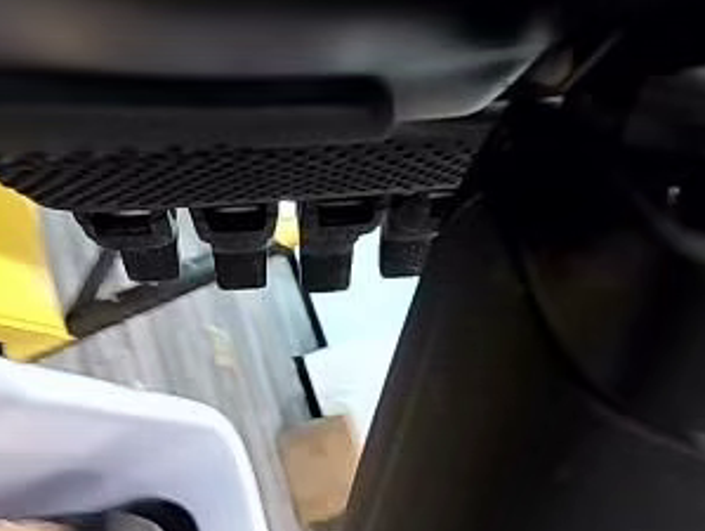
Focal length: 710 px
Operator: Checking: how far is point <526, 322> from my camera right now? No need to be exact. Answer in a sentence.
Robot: It's roughly 63 millimeters from the lens.
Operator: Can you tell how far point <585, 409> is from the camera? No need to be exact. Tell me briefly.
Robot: Looks like 61 millimeters.
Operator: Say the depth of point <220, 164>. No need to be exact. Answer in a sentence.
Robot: That's 83 millimeters.
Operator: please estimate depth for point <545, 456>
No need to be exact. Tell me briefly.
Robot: About 64 millimeters.
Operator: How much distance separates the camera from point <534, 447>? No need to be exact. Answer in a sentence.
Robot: The depth is 64 millimeters.
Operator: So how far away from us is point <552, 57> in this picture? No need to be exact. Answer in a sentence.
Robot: I'd say 63 millimeters.
